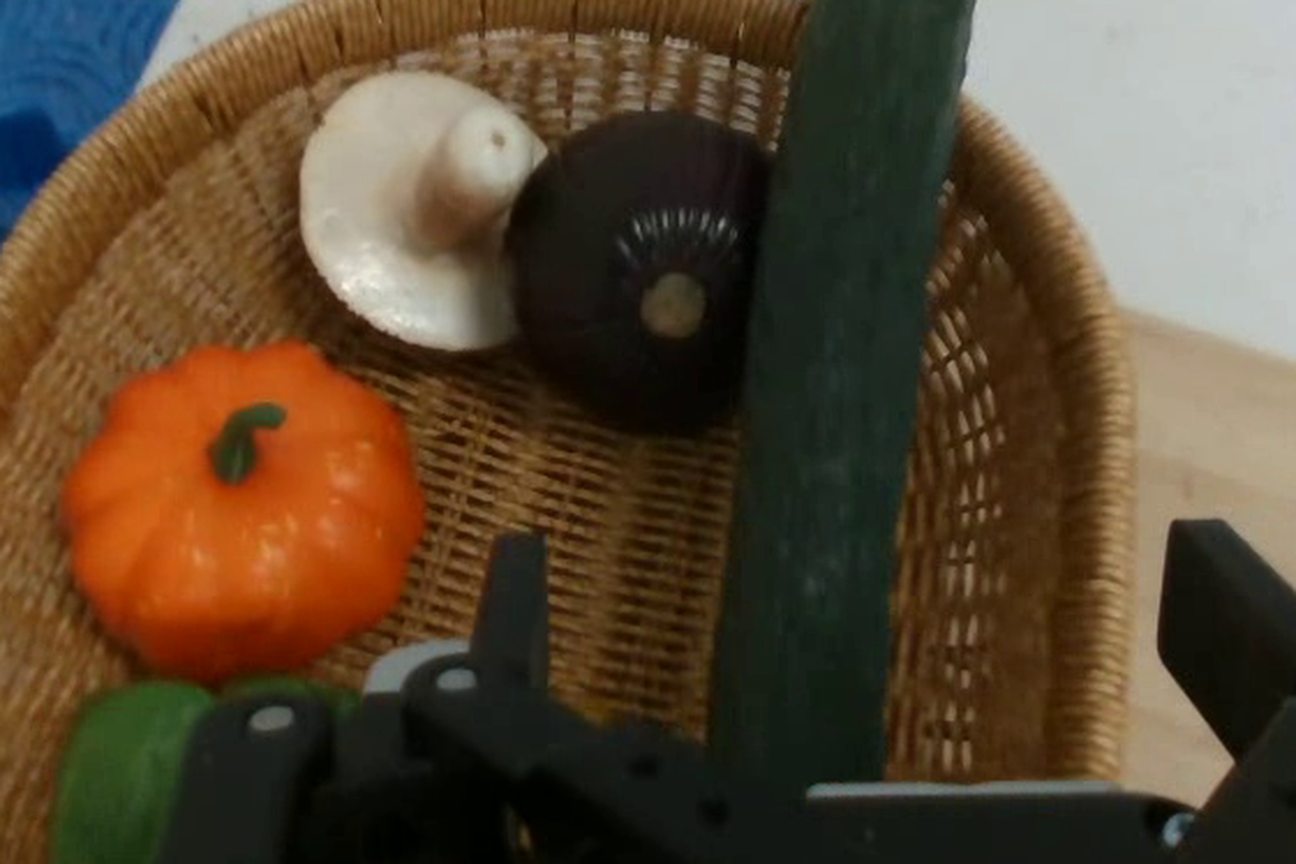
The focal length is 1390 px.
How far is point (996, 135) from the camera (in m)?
0.346
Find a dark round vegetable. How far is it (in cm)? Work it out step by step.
Position in the image: (636, 285)
Endpoints: (606, 420), (653, 111)
Apparent size = √((653 − 606)² + (420 − 111)²) = 313 px
Actual size ≈ 7.8 cm
Depth = focal length × actual size ÷ apparent size = 1390 × 7.8 ÷ 313 = 34.6 cm
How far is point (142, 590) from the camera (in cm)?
31.4
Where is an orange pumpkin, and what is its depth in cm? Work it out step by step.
Position in the image: (241, 504)
Endpoints: (68, 542), (415, 477)
Apparent size = √((415 − 68)² + (542 − 477)²) = 353 px
Actual size ≈ 8.0 cm
Depth = focal length × actual size ÷ apparent size = 1390 × 8.0 ÷ 353 = 31.5 cm
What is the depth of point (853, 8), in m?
0.325
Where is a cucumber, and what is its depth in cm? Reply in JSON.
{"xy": [844, 340], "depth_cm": 29.4}
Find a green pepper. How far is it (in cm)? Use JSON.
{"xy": [116, 837], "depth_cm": 26.8}
